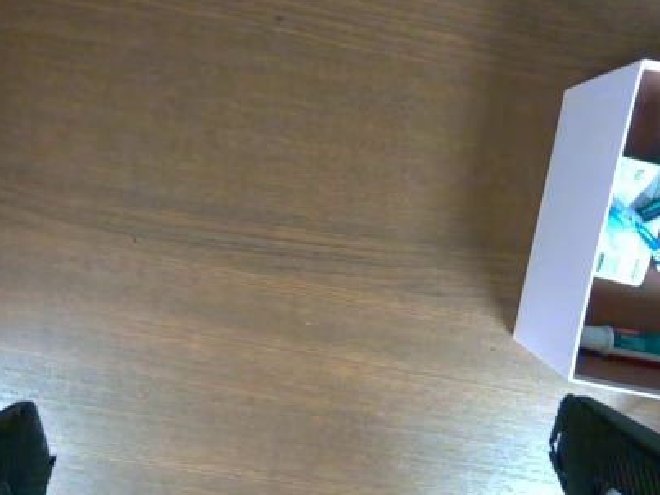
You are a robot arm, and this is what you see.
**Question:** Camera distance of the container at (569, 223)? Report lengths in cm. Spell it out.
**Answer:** thirty-five centimetres

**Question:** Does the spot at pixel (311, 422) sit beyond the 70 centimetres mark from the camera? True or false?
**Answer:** false

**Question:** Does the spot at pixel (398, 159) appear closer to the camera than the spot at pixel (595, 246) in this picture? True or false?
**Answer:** false

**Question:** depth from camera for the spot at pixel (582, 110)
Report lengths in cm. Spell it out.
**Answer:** thirty-six centimetres

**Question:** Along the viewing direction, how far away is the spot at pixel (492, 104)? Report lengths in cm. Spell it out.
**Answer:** forty centimetres

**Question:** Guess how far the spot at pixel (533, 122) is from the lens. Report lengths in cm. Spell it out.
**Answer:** forty centimetres

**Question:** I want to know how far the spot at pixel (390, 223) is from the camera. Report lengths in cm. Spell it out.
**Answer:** forty centimetres

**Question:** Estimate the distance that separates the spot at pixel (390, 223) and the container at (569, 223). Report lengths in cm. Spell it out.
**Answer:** twelve centimetres

